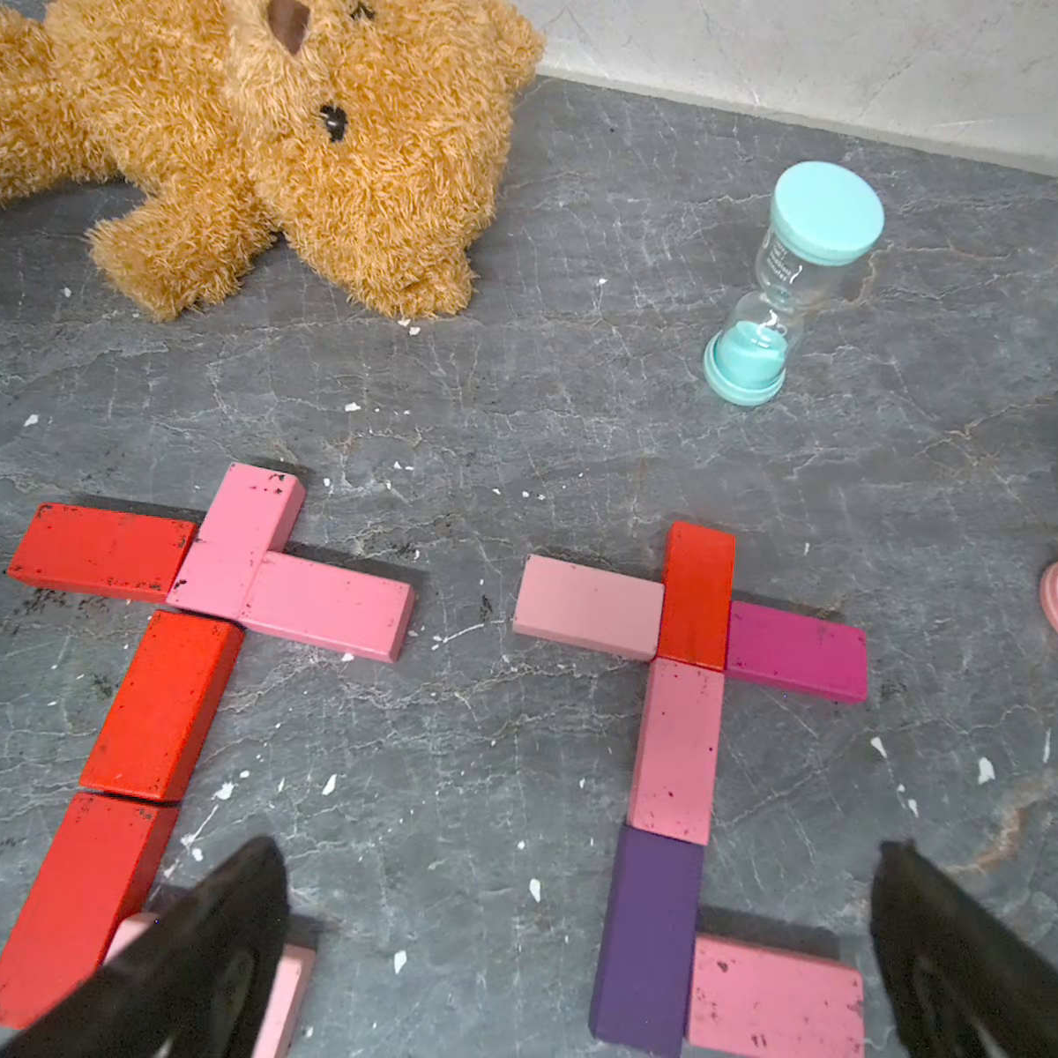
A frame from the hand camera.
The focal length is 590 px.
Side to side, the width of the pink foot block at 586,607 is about 3.1 centimetres.
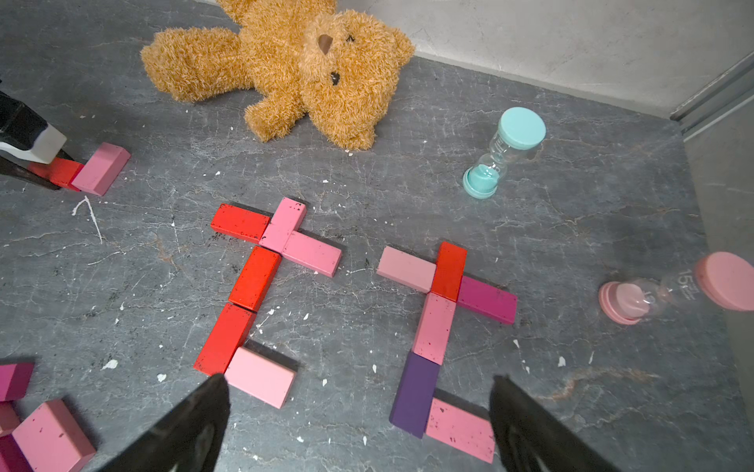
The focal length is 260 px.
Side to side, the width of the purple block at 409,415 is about 3.2 centimetres.
